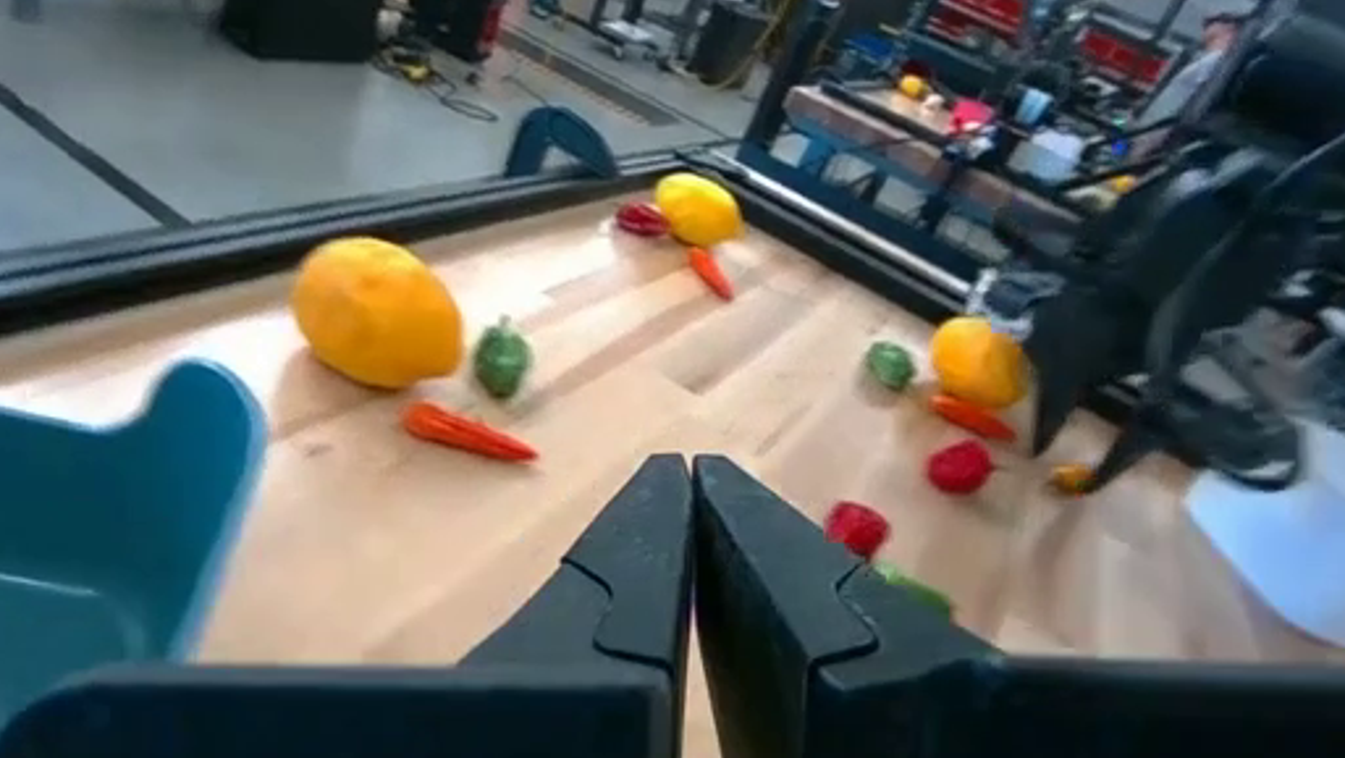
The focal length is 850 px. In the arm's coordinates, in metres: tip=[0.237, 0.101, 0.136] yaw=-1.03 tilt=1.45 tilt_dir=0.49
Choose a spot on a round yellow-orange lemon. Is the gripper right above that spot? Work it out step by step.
Round yellow-orange lemon: pixel (378, 316)
Spot straight below the gripper: below the image
Offset right in the image ~ -0.074 m
Offset up in the image ~ 0.217 m
Image right, in the arm's axes = (cos(yaw), sin(yaw)) = (cos(-1.03), sin(-1.03)) = (0.515, -0.857)
Image up, in the arm's axes = (-sin(yaw), cos(yaw)) = (0.857, 0.515)
Move = offset right * image right + offset up * image up = -0.074 * (0.515, -0.857) + 0.217 * (0.857, 0.515) = (0.148, 0.175) m
Target = tip + move = (0.237, 0.101) + (0.148, 0.175) = (0.385, 0.276) m
Distance to move = sqrt(0.148**2 + 0.175**2) = 0.229 m
Lined up (within 0.02 m)? 0.229 >= 0.02, so no
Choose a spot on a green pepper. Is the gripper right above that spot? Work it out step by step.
Green pepper: pixel (499, 352)
Spot straight below the gripper: below the image
Offset right in the image ~ -0.023 m
Offset up in the image ~ 0.255 m
Image right, in the arm's axes = (cos(yaw), sin(yaw)) = (cos(-1.03), sin(-1.03)) = (0.515, -0.857)
Image up, in the arm's axes = (-sin(yaw), cos(yaw)) = (0.857, 0.515)
Move = offset right * image right + offset up * image up = -0.023 * (0.515, -0.857) + 0.255 * (0.857, 0.515) = (0.207, 0.151) m
Target = tip + move = (0.237, 0.101) + (0.207, 0.151) = (0.444, 0.252) m
Distance to move = sqrt(0.207**2 + 0.151**2) = 0.256 m
Lined up (within 0.02 m)? 0.256 >= 0.02, so no
